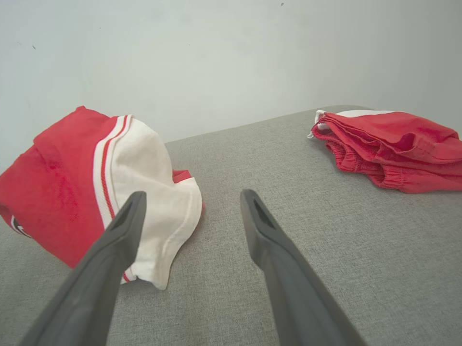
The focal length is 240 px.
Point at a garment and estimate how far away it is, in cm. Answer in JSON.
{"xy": [57, 192], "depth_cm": 18.4}
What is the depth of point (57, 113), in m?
0.603
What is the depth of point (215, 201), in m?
0.273
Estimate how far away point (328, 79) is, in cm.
60.1
